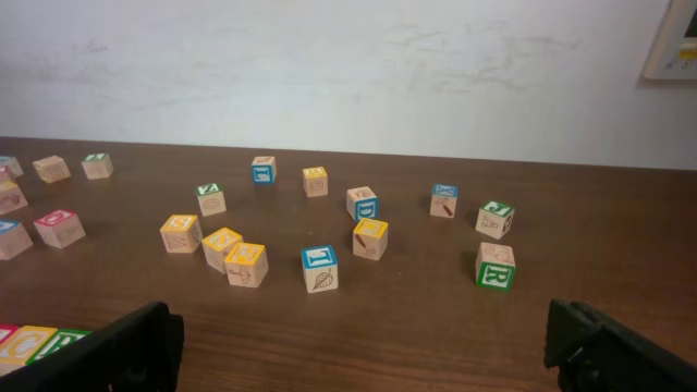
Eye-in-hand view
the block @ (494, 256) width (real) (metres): 0.035
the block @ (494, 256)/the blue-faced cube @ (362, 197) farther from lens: blue-faced cube
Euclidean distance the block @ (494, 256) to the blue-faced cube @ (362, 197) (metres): 0.166
